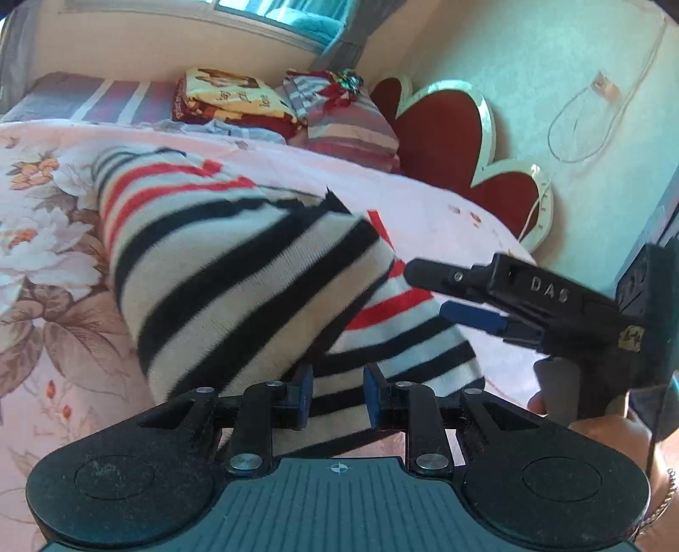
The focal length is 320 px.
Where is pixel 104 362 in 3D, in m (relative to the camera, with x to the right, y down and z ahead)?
(-0.145, 0.041, 0.152)

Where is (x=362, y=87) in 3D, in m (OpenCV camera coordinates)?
(0.109, -1.070, 1.390)

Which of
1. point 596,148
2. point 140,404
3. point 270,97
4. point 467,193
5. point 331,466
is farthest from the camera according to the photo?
point 467,193

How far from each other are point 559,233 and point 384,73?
1.432 m

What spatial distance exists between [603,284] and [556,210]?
0.345m

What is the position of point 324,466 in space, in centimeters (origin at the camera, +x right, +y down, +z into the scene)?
(-0.3, 3.7, 6.1)

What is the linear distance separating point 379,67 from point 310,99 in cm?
81.3

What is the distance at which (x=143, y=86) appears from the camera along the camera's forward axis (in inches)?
41.47

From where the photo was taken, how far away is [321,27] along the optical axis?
156.6 centimetres

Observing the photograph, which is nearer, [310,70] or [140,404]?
[140,404]

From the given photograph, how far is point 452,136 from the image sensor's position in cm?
131.0

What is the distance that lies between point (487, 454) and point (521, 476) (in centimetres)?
1.0

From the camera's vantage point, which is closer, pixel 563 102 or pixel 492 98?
pixel 563 102

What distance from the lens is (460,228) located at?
1.919ft

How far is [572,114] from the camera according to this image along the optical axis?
2.929 feet

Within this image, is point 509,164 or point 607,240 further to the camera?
point 509,164

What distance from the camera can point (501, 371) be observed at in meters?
0.349

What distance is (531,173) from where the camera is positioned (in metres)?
1.023

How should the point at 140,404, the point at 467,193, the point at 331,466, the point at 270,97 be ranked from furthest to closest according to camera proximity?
the point at 467,193
the point at 270,97
the point at 140,404
the point at 331,466

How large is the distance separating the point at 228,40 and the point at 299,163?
1.455 meters

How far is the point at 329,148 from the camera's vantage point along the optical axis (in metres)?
1.213

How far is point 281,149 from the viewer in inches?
17.57

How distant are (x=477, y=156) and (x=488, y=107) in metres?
0.256
